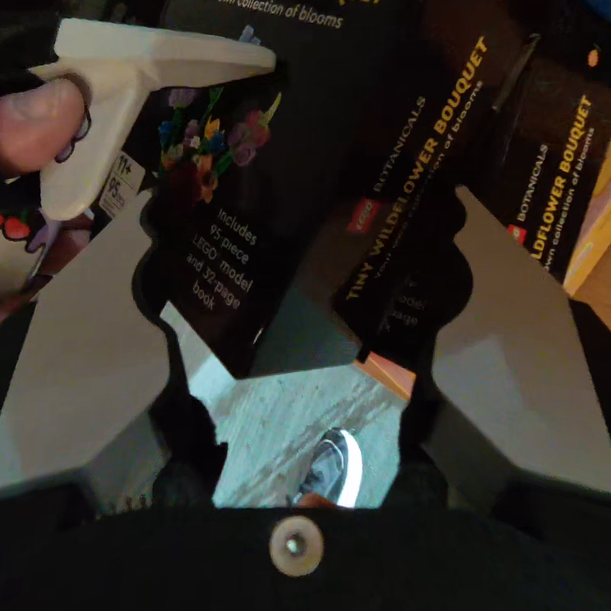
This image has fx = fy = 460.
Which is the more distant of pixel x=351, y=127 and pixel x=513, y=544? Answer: pixel x=351, y=127
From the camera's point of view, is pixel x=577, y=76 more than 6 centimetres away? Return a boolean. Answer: true
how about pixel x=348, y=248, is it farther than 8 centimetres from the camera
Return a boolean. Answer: true
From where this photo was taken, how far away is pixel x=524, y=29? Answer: 12.0 centimetres
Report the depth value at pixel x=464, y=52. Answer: 11.2 centimetres
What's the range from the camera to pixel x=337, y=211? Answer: 11.4 centimetres
